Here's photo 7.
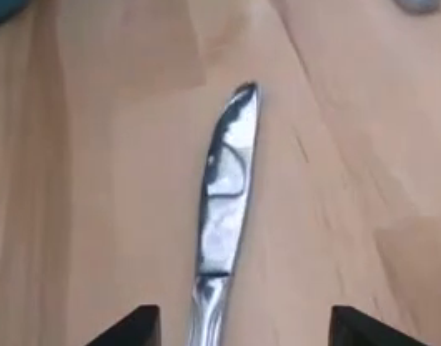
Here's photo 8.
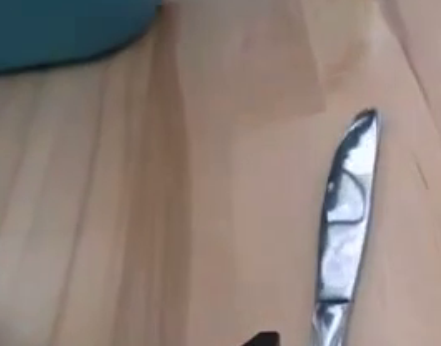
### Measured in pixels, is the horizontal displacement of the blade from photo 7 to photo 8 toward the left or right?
Right.

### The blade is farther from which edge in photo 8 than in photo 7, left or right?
Left.

